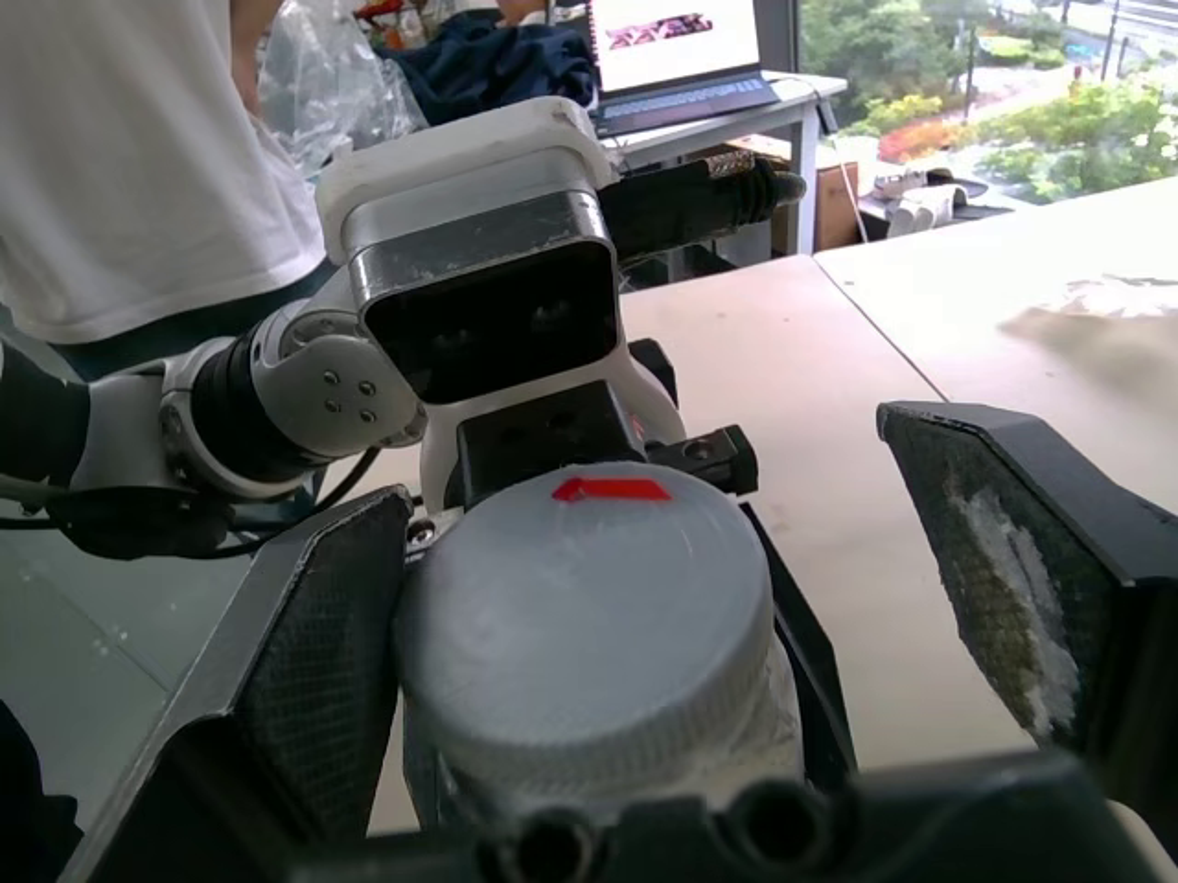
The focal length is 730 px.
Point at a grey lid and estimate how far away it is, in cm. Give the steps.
Location: (582, 642)
Edge pixels: (397, 646), (770, 612)
Size in pixels = √((770 − 397)² + (646 − 612)²) = 375 px
Actual size ≈ 4.6 cm
Distance = focal length × actual size ÷ size in pixels = 730 × 4.6 ÷ 375 = 9.0 cm
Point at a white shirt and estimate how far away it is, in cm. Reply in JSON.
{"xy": [153, 203], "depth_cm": 83.4}
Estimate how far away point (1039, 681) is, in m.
0.068
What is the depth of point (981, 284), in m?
0.551
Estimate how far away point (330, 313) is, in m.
0.228
